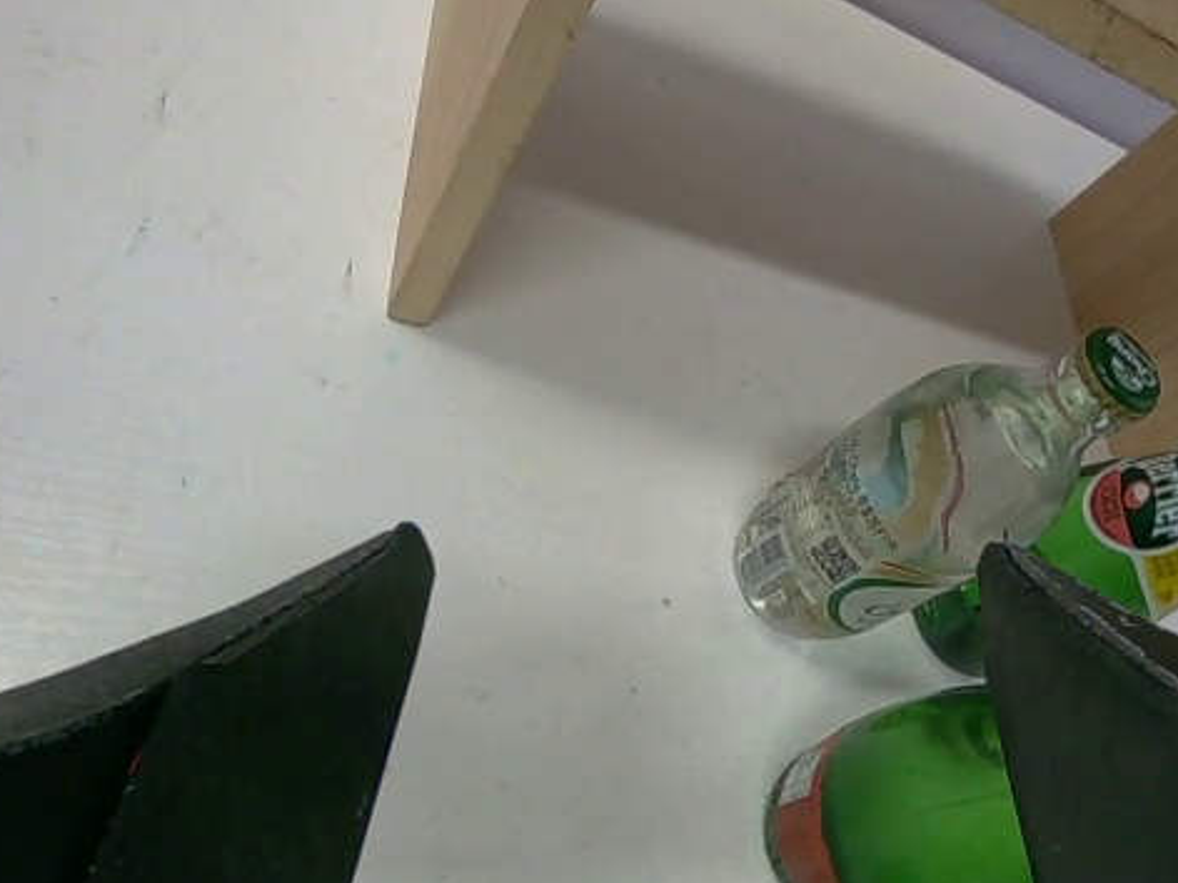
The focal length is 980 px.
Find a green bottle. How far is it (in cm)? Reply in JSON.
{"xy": [894, 821], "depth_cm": 27.4}
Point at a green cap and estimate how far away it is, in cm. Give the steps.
Position in the image: (1116, 367)
Edge pixels: (1085, 340), (1152, 407)
Span in pixels = sqrt((1152 - 1085)**2 + (407 - 340)**2) = 95 px
Actual span ~ 2.5 cm
Distance from the camera = focal length * actual span / span in pixels = 980 * 2.5 / 95 = 25.8 cm
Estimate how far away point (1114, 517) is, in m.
0.333
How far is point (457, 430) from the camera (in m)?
0.342
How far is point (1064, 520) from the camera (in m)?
0.347
